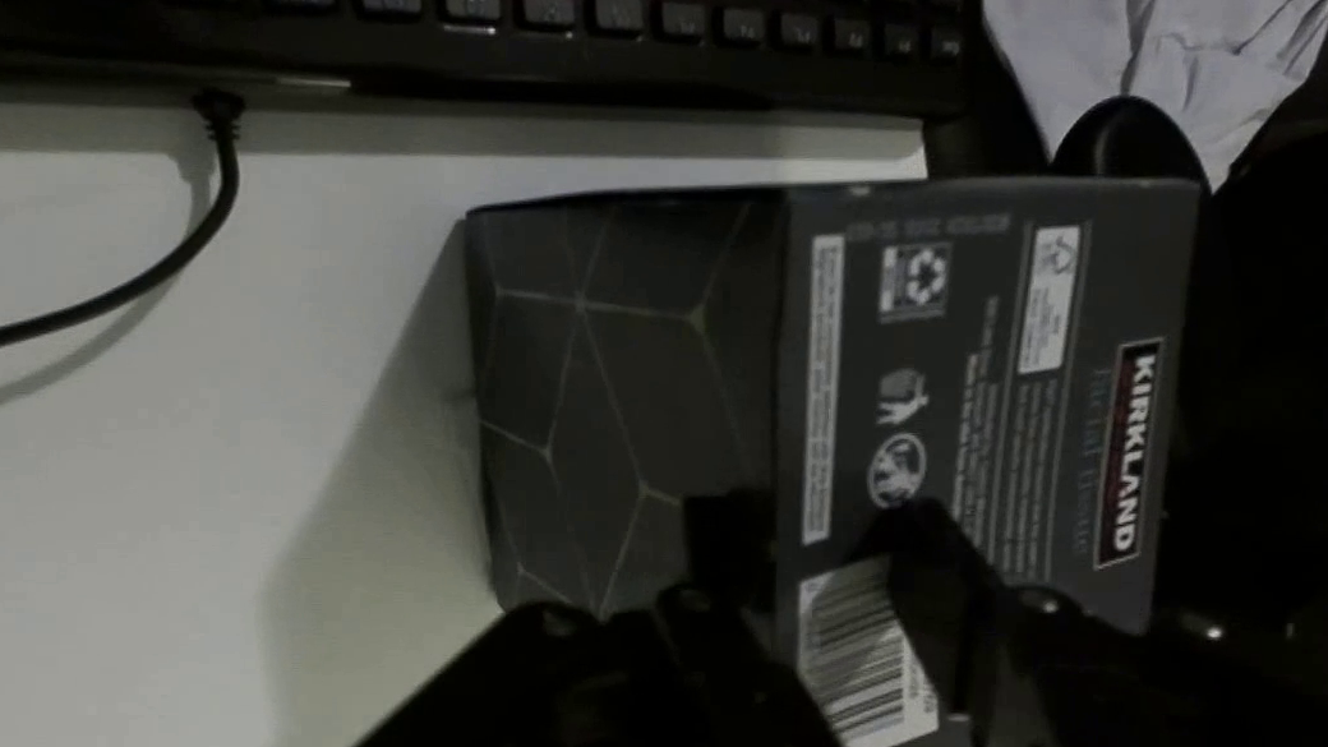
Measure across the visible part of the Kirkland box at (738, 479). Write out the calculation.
Real size ≈ 16.3 cm
Opposite edges: (485, 489), (1164, 463)
Apparent size = √((1164 - 485)² + (489 - 463)²) = 679 px
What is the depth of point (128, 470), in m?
0.22
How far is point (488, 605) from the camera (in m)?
0.27
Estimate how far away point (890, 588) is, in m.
0.17
